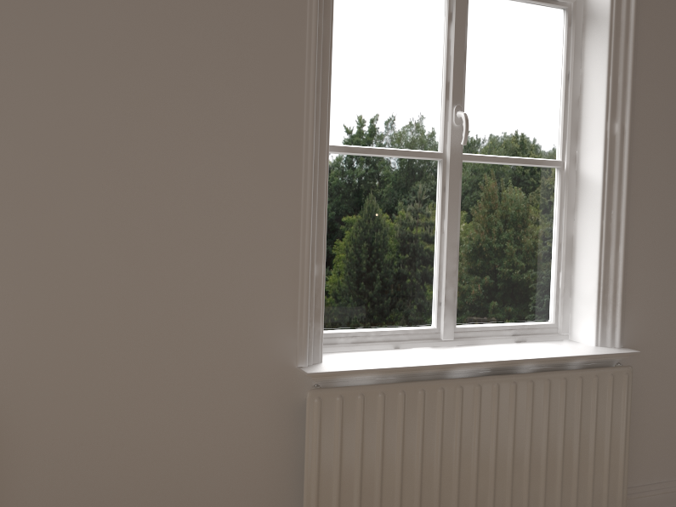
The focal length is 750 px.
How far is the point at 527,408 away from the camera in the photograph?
246cm

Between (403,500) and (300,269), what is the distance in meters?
0.78

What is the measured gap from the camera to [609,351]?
2.61 metres

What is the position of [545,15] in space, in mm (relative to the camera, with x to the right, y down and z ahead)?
(761, -872, 2732)

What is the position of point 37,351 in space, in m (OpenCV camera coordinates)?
(-0.76, 0.25, 1.94)

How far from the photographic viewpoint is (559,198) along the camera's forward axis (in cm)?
279

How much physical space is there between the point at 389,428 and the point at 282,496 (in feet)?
1.21

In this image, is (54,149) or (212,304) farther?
(212,304)

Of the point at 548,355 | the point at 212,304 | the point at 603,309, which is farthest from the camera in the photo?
the point at 603,309

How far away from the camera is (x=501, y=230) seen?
8.92 feet

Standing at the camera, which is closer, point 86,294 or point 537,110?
point 86,294

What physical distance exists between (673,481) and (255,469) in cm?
166

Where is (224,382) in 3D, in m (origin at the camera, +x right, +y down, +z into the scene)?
(-0.32, 0.36, 2.14)

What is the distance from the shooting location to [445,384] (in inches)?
91.9

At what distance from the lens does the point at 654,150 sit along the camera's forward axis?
2.71 m

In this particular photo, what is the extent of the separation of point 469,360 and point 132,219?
1.12m

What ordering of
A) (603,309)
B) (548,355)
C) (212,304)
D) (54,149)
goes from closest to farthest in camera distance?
1. (54,149)
2. (212,304)
3. (548,355)
4. (603,309)

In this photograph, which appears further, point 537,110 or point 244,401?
point 537,110

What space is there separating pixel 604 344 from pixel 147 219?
5.48 ft

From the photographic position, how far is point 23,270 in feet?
6.27

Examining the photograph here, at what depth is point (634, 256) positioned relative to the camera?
2.70 meters

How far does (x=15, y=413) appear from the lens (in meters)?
1.93

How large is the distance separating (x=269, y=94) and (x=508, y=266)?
3.73 ft
